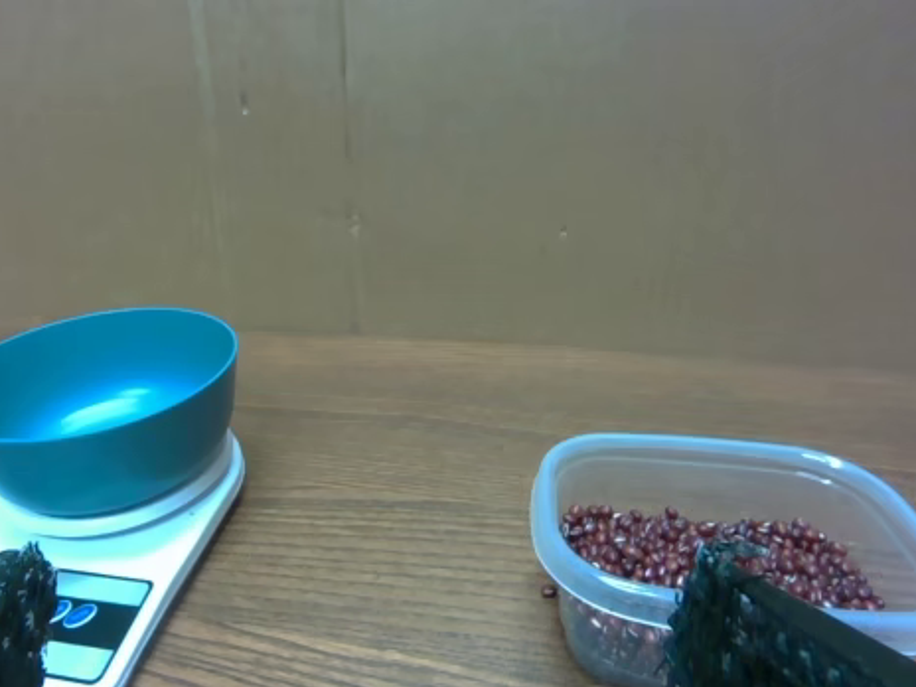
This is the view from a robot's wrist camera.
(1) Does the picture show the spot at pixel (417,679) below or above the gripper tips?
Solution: below
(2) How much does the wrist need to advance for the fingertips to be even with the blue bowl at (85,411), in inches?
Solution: 12.1
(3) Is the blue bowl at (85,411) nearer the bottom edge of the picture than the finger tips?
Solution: no
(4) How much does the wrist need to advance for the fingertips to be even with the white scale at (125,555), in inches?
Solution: 7.5
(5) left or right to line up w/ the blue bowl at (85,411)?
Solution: left
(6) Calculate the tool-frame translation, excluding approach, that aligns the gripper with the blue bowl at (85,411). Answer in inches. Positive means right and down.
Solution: [-7.8, 5.8]
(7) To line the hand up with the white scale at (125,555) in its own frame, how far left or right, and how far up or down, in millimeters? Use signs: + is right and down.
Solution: [-132, 169]
